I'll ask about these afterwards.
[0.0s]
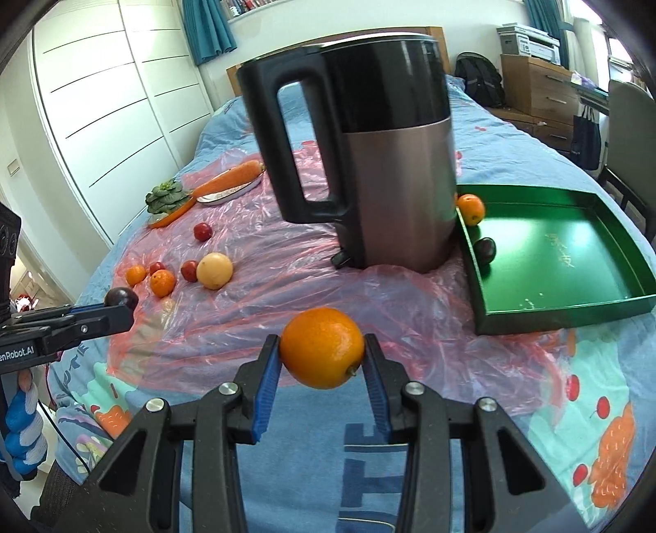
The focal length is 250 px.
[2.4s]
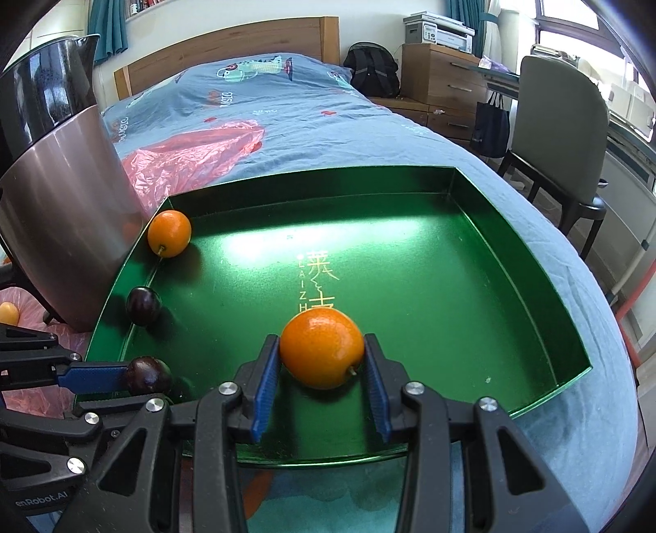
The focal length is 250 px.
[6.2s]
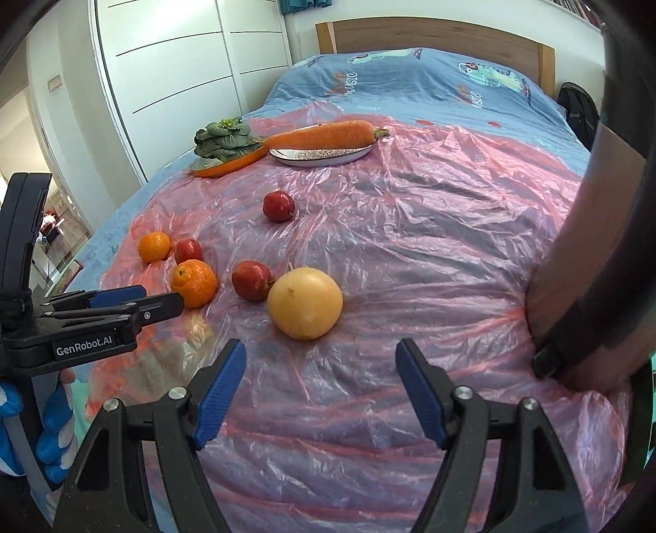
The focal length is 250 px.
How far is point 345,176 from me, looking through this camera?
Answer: About 30.2 centimeters.
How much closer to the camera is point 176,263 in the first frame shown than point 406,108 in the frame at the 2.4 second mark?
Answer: 79.6 centimeters.
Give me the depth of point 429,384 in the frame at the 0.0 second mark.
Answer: About 16.1 centimeters.
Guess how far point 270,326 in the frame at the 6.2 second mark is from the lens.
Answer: About 18.3 centimeters.
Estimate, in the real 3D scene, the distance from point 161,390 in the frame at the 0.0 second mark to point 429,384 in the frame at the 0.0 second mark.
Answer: About 27.2 centimeters.
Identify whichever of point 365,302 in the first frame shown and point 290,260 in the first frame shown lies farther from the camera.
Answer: Point 290,260 in the first frame shown.
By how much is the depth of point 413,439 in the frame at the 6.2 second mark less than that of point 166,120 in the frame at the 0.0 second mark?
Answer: 105.5 centimeters.
